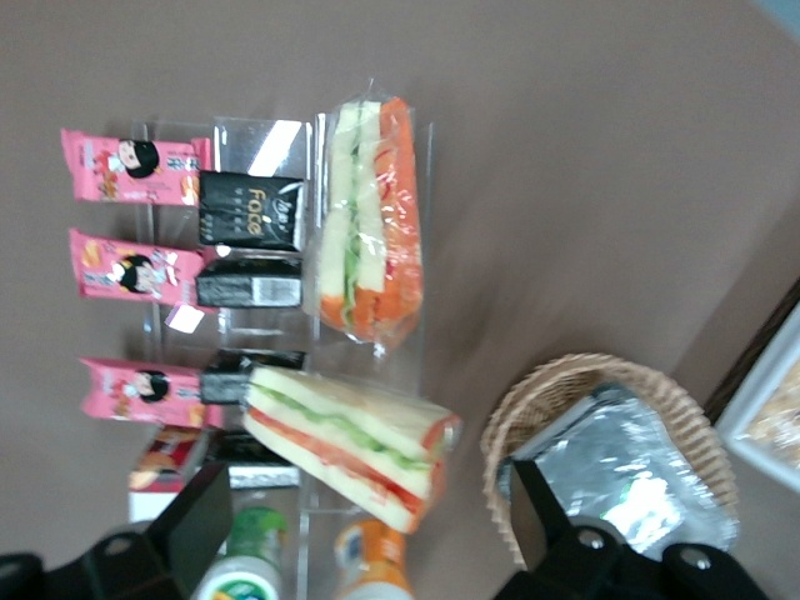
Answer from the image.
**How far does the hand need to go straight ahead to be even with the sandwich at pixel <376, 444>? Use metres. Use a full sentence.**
The axial distance from the jaws to the sandwich at pixel <376, 444> is 0.11 m.

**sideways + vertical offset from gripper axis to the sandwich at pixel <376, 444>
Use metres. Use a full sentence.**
To center the sandwich at pixel <376, 444> on the tool axis, the gripper moves 0.01 m to the left and 0.04 m down.

